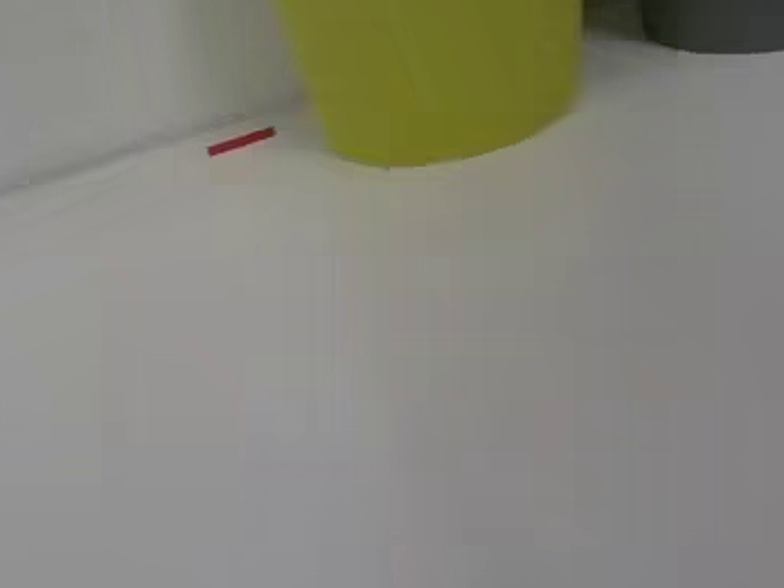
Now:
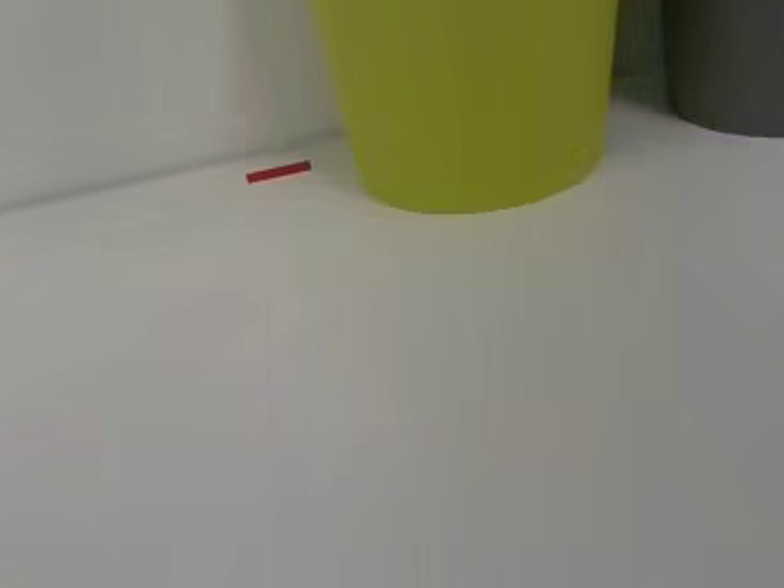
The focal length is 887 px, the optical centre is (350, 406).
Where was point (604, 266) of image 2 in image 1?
[590, 207]
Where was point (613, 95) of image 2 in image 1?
[586, 27]
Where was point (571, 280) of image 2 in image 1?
[555, 224]
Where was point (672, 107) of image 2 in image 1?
[649, 33]
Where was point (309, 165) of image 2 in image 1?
[273, 131]
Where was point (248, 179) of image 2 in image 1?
[210, 152]
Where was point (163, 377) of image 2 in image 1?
[130, 365]
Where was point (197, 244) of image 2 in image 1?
[159, 224]
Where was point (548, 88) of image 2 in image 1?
[514, 23]
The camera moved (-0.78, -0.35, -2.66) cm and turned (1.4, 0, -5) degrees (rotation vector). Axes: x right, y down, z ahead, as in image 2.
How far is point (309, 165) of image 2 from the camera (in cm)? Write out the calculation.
Same point in image 1: (273, 131)
Lens distortion: small
Corrected for the turn = (273, 131) rotated by (-1.4, 0, 5) degrees = (297, 149)
Disparity in y = 149 − 165 = -16 px
Pixels from centre = 149 − 406 = -257 px
Depth = (focal length × move down − pixels from centre × move ahead) / disparity = (887 × (-0.35) − (-257) × (-2.66)) / (-16) = (-310.45 − 683.62) / (-16) = -994.07 / (-16) = 62.1 cm
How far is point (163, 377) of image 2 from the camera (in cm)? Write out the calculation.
Same point in image 1: (130, 365)
Lens distortion: small
Corrected for the turn = (130, 365) rotated by (-1.4, 0, 5) degrees = (134, 368)
Disparity in x = 134 − 163 = -29 px
Pixels from centre = 134 − 350 = -216 px
Depth = (focal length × move right − pixels from centre × move ahead) / disparity = (887 × (-0.78) − (-216) × (-2.66)) / (-29) = (-691.86 − 574.56) / (-29) = -1266.42 / (-29) = 43.7 cm
